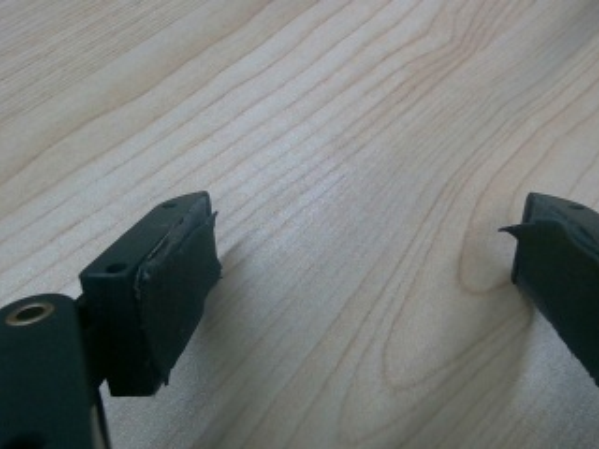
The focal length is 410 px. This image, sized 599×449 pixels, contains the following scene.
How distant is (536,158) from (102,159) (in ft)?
0.412

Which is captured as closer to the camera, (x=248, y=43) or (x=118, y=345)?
(x=118, y=345)

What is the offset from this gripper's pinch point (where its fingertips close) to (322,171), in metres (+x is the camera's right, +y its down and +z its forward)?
(-0.013, -0.022, 0.003)

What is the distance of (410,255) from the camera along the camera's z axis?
102 mm

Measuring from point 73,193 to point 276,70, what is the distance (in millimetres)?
70

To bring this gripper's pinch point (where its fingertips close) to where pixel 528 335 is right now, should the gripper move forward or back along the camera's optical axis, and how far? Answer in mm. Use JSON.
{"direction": "back", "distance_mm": 20}

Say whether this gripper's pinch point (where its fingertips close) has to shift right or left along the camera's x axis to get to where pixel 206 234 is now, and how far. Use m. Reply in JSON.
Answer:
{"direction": "left", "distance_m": 0.040}

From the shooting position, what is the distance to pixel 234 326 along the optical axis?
0.322 feet

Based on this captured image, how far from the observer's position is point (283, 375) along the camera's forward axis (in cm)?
9.2

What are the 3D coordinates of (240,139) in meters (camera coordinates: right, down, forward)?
(-0.017, -0.025, 0.121)

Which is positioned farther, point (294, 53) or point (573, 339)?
point (294, 53)

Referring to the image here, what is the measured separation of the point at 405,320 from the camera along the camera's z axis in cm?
9.5

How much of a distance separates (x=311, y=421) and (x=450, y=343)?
3.6cm

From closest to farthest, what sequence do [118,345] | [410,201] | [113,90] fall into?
[118,345] < [410,201] < [113,90]

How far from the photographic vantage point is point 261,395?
0.298 ft

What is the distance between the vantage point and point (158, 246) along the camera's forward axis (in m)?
0.072

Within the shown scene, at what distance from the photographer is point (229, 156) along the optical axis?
0.119m

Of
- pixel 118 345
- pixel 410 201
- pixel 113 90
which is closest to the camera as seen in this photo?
pixel 118 345

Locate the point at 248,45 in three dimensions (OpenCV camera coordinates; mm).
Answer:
(-17, -60, 137)

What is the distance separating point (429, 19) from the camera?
0.138 metres

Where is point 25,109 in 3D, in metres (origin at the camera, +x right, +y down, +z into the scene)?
(-0.084, -0.036, 0.132)

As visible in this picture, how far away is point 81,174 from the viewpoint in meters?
0.120

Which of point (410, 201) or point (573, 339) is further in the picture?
point (410, 201)

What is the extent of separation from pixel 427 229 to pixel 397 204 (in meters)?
0.010

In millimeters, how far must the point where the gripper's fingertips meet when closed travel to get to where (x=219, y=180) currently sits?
46

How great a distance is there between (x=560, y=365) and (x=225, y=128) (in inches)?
4.26
